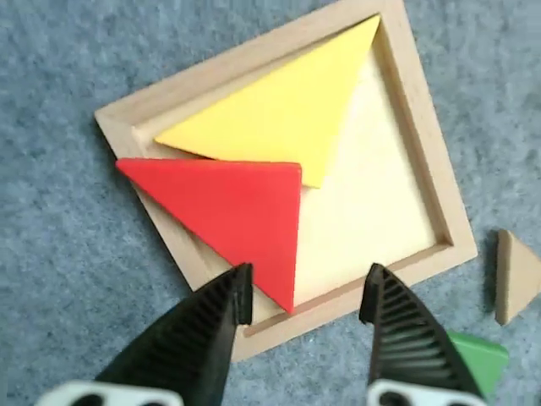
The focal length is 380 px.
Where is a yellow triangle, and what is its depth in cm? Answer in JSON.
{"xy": [279, 118], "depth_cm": 14.9}
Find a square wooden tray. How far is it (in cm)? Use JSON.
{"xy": [427, 118], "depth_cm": 15.4}
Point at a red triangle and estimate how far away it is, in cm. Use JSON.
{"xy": [237, 212], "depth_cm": 15.0}
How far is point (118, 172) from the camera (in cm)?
15.7
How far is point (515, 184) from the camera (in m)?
0.175
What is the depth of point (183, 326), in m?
0.095
